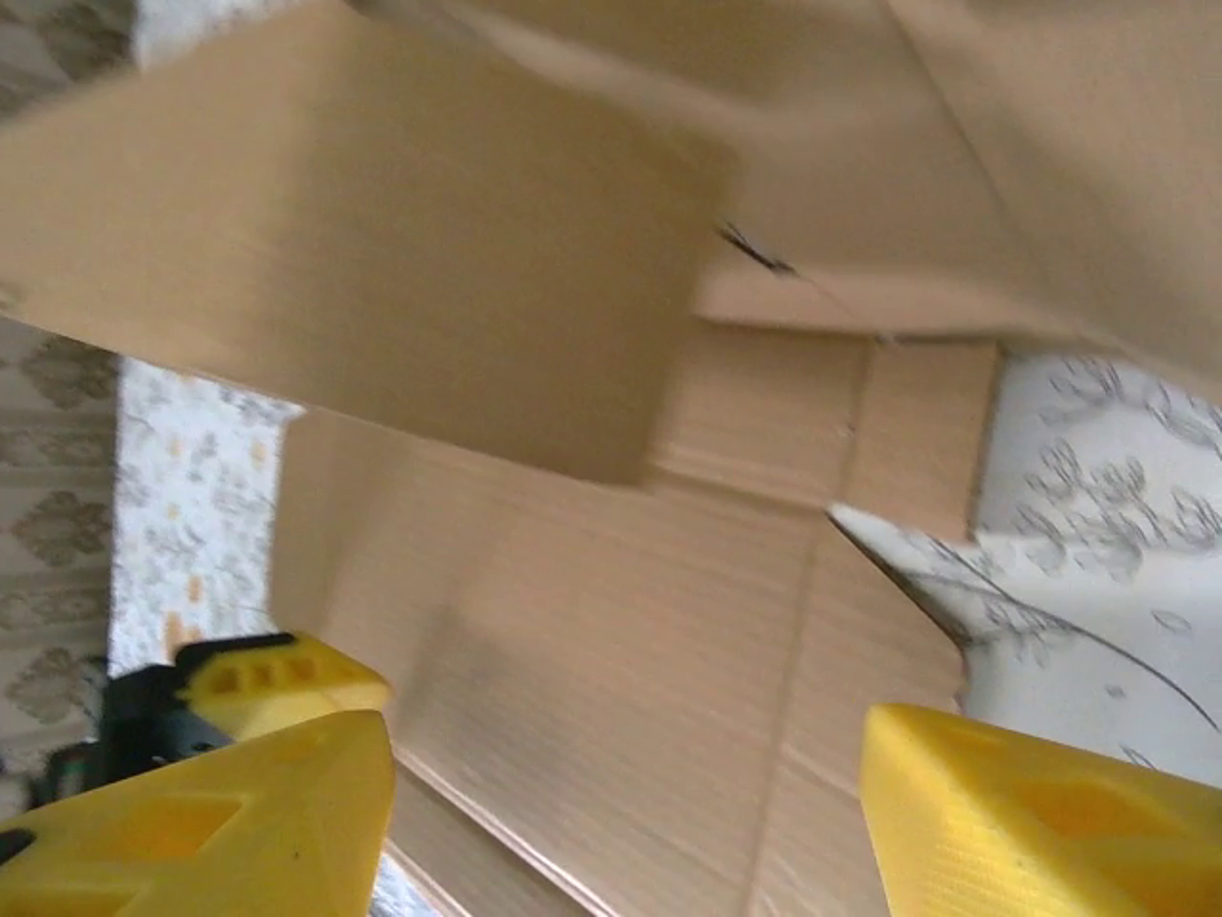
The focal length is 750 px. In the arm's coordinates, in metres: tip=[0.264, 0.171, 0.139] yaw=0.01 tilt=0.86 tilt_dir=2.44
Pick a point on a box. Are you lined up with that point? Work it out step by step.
Box: at (350, 214)
Going straight down, the gripper lands at: (951, 624)
Gap right in the picture ~ -0.009 m
Gap up in the picture ~ 0.061 m
Picture right, in the arm's axes = (cos(yaw), sin(yaw)) = (cos(0.01), sin(0.01)) = (1.000, 0.010)
Picture up, in the arm's axes = (-sin(yaw), cos(yaw)) = (-0.010, 1.000)
Move = gap right * picture right + gap up * picture up = -0.009 * (1.000, 0.010) + 0.061 * (-0.010, 1.000) = (-0.010, 0.061) m
Target = tip + move = (0.264, 0.171) + (-0.010, 0.061) = (0.254, 0.232) m
Distance to move = sqrt((-0.010)**2 + 0.061**2) = 0.062 m
Lined up (within 0.02 m)? 0.062 >= 0.02, so no
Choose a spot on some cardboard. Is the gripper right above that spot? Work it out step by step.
Cardboard: at (634, 677)
Going straight down, the gripper lands at: (951, 624)
Gap right in the picture ~ -0.104 m
Gap up in the picture ~ -0.025 m
Picture right, in the arm's axes = (cos(yaw), sin(yaw)) = (cos(0.01), sin(0.01)) = (1.000, 0.010)
Picture up, in the arm's axes = (-sin(yaw), cos(yaw)) = (-0.010, 1.000)
Move = gap right * picture right + gap up * picture up = -0.104 * (1.000, 0.010) + (-0.025) * (-0.010, 1.000) = (-0.104, -0.026) m
Target = tip + move = (0.264, 0.171) + (-0.104, -0.026) = (0.160, 0.145) m
Distance to move = sqrt((-0.104)**2 + (-0.026)**2) = 0.107 m
Lined up (within 0.02 m)? 0.107 >= 0.02, so no
